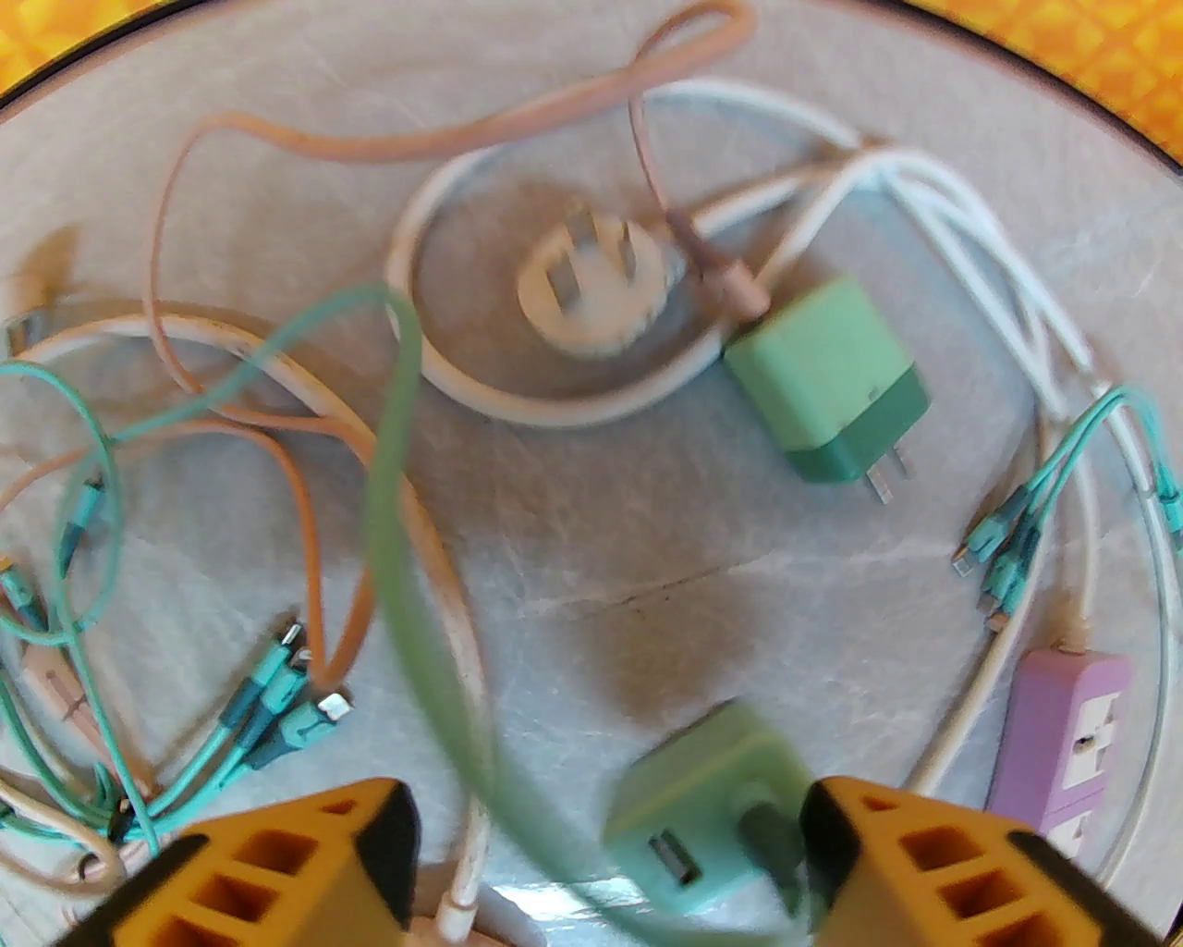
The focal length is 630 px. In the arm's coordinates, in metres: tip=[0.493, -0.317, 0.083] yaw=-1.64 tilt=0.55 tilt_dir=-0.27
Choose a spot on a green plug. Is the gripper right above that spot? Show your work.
Green plug: pixel (703, 805)
Going straight down, the gripper lands at: (525, 685)
Error right in the image: about 0.029 m
Error up in the image: about -0.013 m
Image right, in the arm's axes = (cos(yaw), sin(yaw)) = (cos(-1.64), sin(-1.64)) = (-0.069, -0.998)
Image up, in the arm's axes = (-sin(yaw), cos(yaw)) = (0.998, -0.069)
Move = error right * image right + error up * image up = 0.029 * (-0.069, -0.998) + (-0.013) * (0.998, -0.069) = (-0.015, -0.028) m
Target = tip + move = (0.493, -0.317) + (-0.015, -0.028) = (0.478, -0.345) m
Length of the move = sqrt((-0.015)^2 + (-0.028)^2) = 0.032 m
Lined up (within 0.02 m)? 0.032 >= 0.02, so no
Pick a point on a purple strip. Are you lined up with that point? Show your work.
Purple strip: pixel (1036, 731)
Going straight down, the gripper lands at: (525, 685)
Error right in the image: about 0.175 m
Error up in the image: about -0.033 m
Image right, in the arm's axes = (cos(yaw), sin(yaw)) = (cos(-1.64), sin(-1.64)) = (-0.069, -0.998)
Image up, in the arm's axes = (-sin(yaw), cos(yaw)) = (0.998, -0.069)
Move = error right * image right + error up * image up = 0.175 * (-0.069, -0.998) + (-0.033) * (0.998, -0.069) = (-0.045, -0.172) m
Target = tip + move = (0.493, -0.317) + (-0.045, -0.172) = (0.448, -0.489) m
Length of the move = sqrt((-0.045)^2 + (-0.172)^2) = 0.178 m
Lined up (within 0.02 m)? 0.178 >= 0.02, so no
